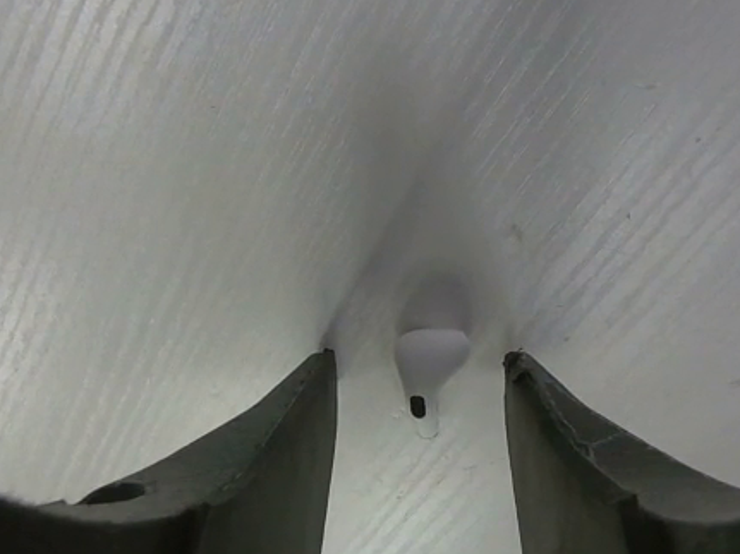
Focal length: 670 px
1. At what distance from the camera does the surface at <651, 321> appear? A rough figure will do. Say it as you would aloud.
Six inches.
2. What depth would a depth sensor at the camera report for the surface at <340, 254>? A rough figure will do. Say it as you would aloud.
Five inches.
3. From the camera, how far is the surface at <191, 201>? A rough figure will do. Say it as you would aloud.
Five inches.
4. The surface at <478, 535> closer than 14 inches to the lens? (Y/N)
Y.
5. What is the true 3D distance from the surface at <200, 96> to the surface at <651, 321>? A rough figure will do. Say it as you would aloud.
Four inches.
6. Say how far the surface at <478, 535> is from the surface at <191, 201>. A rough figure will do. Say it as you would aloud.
Five inches.
